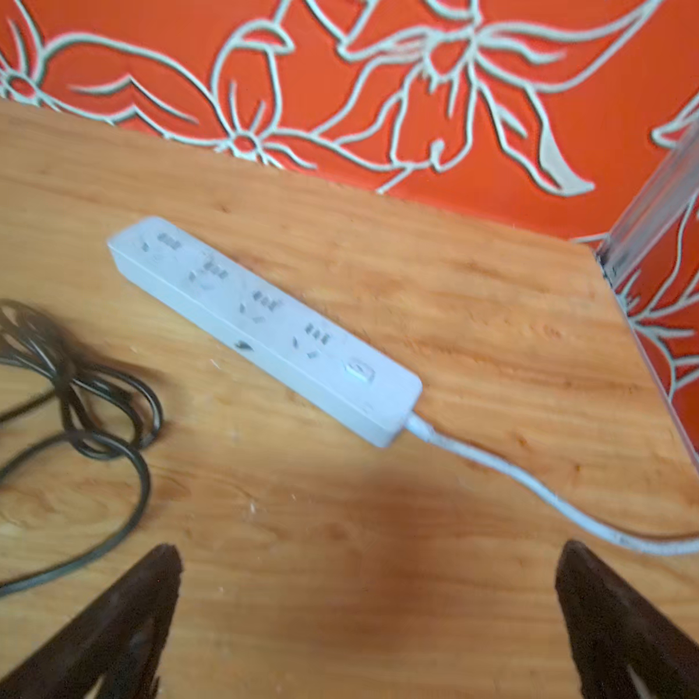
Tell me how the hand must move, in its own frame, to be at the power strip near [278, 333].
left: 6.1 centimetres / down: 2.1 centimetres / forward: 16.6 centimetres
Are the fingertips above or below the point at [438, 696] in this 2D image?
above
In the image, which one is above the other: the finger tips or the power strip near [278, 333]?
the power strip near [278, 333]
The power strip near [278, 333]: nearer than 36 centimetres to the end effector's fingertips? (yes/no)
yes
